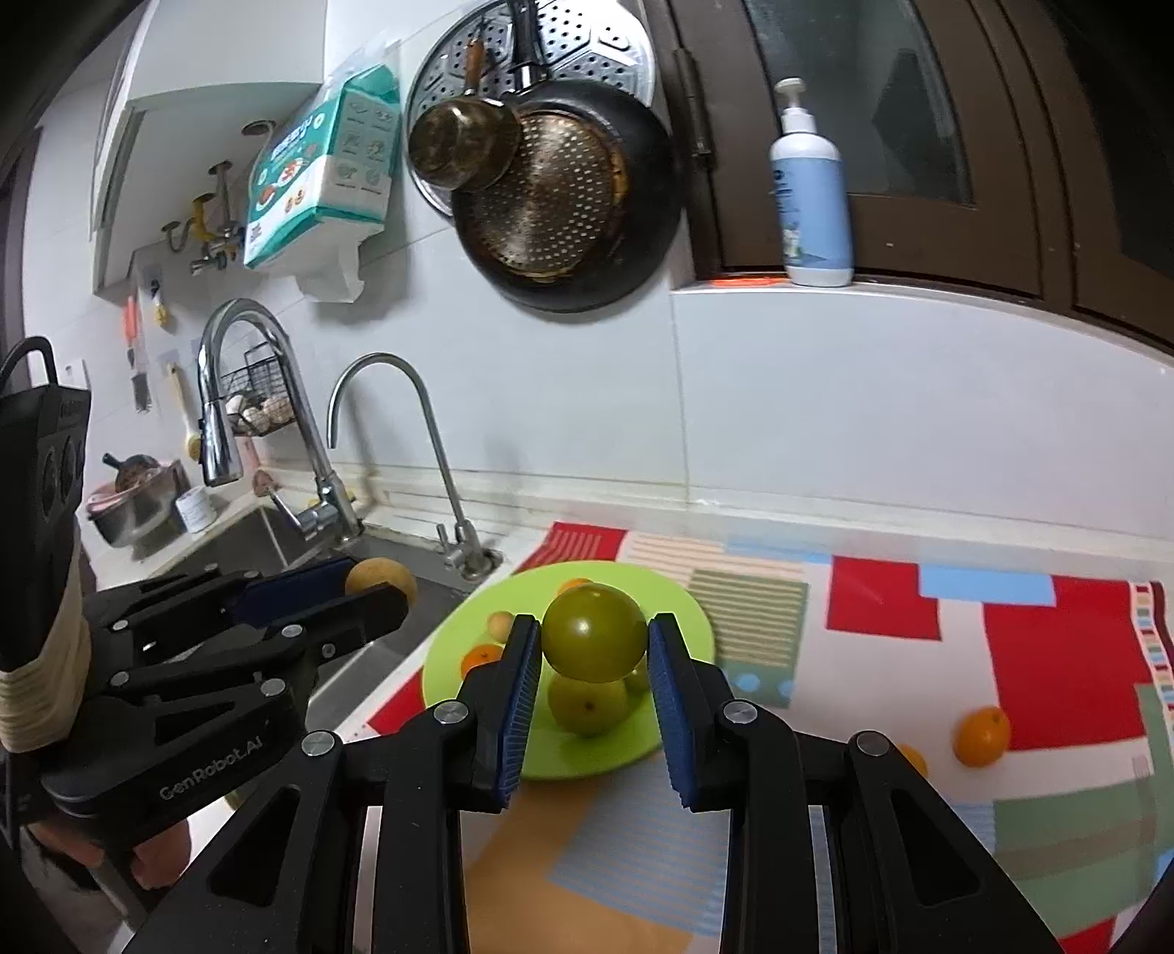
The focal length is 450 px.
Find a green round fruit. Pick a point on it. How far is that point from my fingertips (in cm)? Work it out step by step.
Where the fingertips would meet: pixel (597, 629), depth ≈ 12.9 cm
Green round fruit: pixel (593, 627), depth ≈ 11.2 cm
Forward = object depth − fingertip depth = 11.2 − 12.9 = -1.7 cm
Right of the fingertips ≈ -0.1 cm
Down from the fingertips ≈ -0.5 cm
Distance = √(forward² + right² + down²) = √((-1.7)² + (-0.1)² + (-0.5)²) = 1.8 cm
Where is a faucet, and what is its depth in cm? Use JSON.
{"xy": [221, 461], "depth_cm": 33.1}
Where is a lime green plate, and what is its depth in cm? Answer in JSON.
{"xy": [556, 753], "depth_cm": 25.0}
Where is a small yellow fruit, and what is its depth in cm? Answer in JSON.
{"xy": [373, 571], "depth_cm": 16.0}
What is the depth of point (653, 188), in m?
0.284
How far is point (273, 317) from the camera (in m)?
0.435
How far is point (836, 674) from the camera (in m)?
0.277
